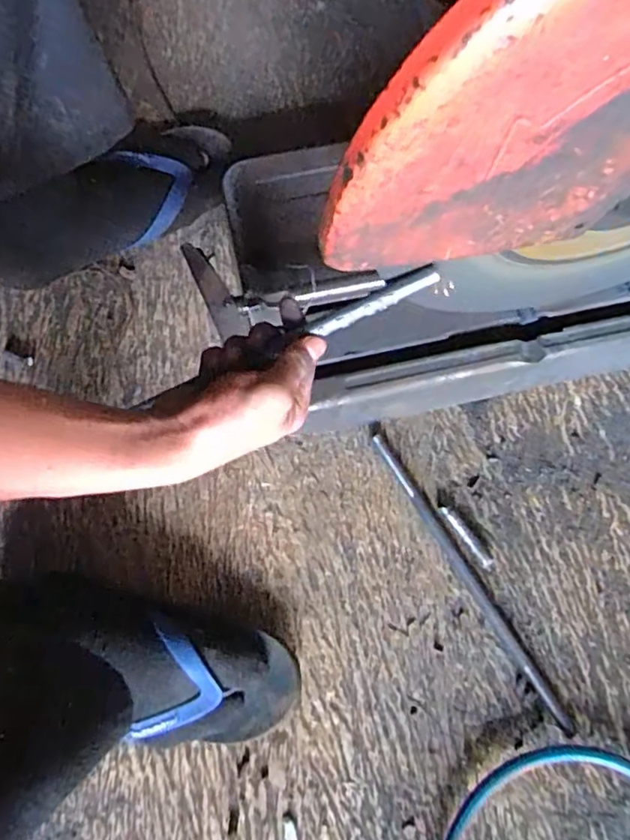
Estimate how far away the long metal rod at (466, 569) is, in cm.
52.7
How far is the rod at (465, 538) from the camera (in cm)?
53.2
